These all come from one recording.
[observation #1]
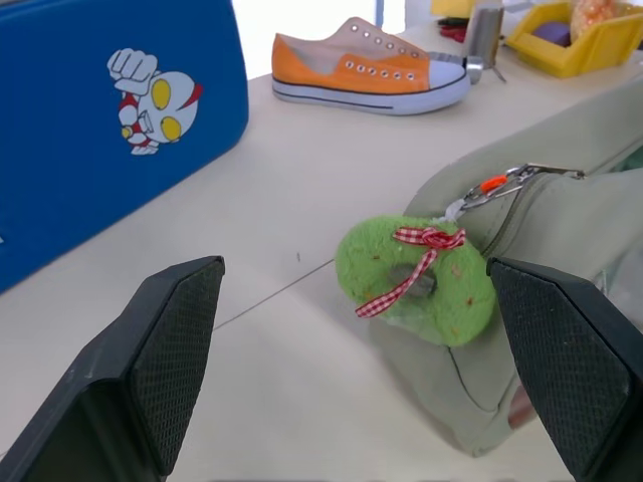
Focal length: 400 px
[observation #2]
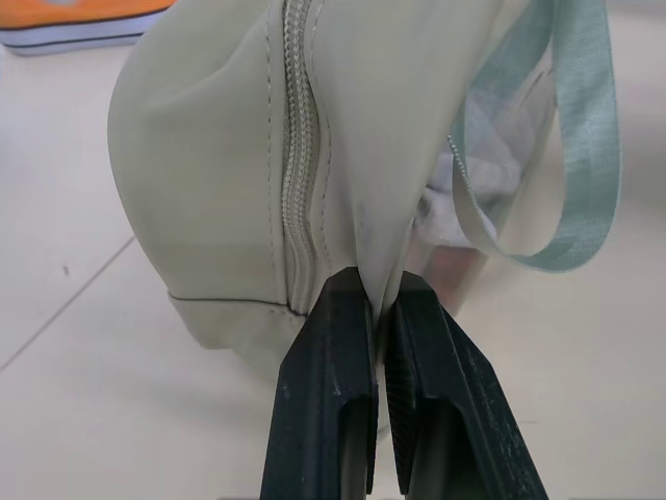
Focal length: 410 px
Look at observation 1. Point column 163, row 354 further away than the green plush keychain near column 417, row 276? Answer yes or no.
No.
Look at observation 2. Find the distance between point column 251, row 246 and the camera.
11.5 cm.
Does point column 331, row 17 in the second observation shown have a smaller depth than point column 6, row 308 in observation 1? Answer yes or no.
Yes.
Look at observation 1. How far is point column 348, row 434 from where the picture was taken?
22.7 cm.
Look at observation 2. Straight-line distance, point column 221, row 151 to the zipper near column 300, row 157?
2.2 cm.
